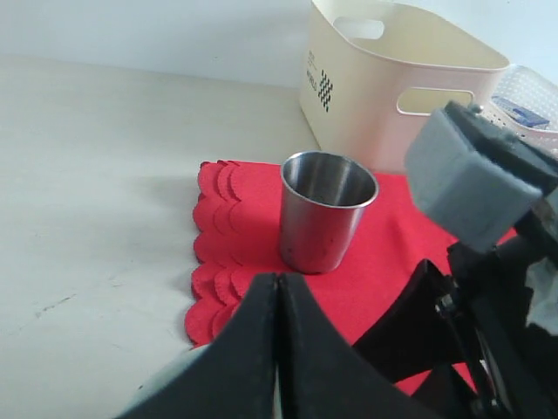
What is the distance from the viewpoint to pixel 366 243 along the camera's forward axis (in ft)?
1.29

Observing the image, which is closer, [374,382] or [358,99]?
[374,382]

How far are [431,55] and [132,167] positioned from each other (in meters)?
0.40

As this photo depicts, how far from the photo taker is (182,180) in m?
0.44

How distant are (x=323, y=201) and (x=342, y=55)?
0.17m

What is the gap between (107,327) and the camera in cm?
29.6

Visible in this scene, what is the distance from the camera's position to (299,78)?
65.7 cm

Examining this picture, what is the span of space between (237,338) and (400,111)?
0.37 meters

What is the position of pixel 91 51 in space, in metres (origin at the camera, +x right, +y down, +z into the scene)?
(-0.264, -0.197, 0.613)

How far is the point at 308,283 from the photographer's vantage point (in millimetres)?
349

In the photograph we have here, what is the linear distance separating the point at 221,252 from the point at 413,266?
168 mm

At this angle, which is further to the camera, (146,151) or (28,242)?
(146,151)

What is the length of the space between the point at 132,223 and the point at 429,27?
45.0cm

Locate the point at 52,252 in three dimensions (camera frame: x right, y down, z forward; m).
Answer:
(-0.177, 0.049, 0.341)

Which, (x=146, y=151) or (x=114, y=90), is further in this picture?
(x=114, y=90)

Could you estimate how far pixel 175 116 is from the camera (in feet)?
1.78

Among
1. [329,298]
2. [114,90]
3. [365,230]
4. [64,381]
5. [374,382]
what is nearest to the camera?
[374,382]

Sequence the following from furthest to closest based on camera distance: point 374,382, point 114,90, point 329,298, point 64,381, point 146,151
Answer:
1. point 114,90
2. point 146,151
3. point 329,298
4. point 64,381
5. point 374,382

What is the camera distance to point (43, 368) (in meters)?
0.27

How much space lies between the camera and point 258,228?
385 mm

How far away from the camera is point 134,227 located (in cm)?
37.6

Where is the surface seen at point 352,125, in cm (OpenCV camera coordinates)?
(7.9, -6.8, 44.9)

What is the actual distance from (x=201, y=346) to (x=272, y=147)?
0.951 feet
